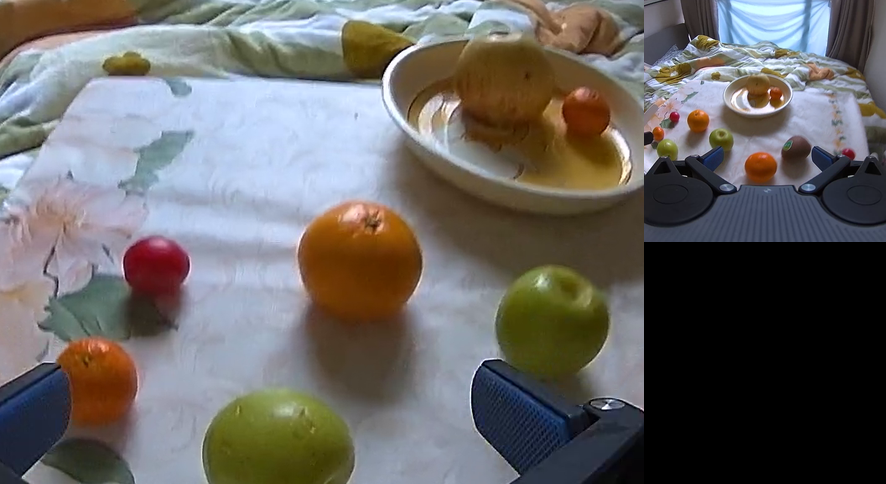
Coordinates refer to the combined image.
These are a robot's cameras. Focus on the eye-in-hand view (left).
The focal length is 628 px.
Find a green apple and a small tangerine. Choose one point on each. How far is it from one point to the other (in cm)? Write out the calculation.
Green apple: at (277, 456), depth: about 19.2 cm
Small tangerine: at (99, 379), depth: about 23.5 cm
Difference in the image plane: about 7.1 cm
Depth difference = 23.5 - 19.2 = 4.3 cm
Straight-line distance = sqrt(difference in the image plane^2 + depth difference^2) = sqrt(7.1^2 + 4.3^2) = 8.3 cm
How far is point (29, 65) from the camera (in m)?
0.798
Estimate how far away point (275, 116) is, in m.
0.417
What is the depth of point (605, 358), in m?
0.262
